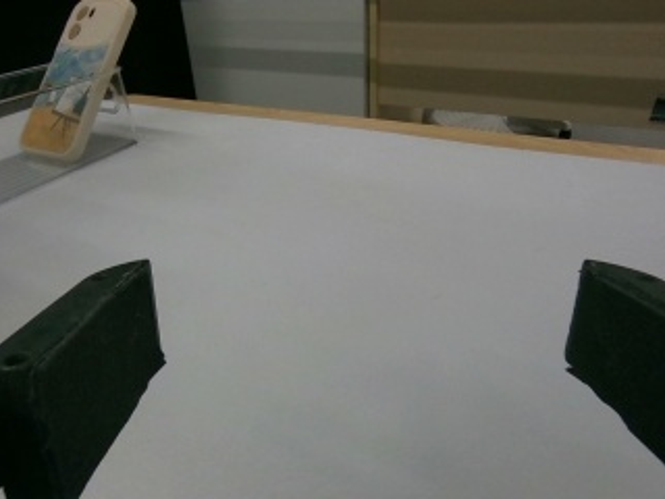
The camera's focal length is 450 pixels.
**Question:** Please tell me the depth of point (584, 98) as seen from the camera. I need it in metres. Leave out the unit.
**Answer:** 1.28

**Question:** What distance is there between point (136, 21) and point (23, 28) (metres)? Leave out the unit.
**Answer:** 0.34

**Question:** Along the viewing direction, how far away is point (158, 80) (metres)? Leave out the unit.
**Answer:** 1.49

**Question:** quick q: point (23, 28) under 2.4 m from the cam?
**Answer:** Yep

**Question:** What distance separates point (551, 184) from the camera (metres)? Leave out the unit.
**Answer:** 0.34

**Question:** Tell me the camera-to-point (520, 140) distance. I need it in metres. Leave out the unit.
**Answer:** 0.47

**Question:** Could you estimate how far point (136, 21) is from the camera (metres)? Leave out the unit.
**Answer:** 1.38

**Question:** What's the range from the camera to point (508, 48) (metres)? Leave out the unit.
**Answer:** 1.29

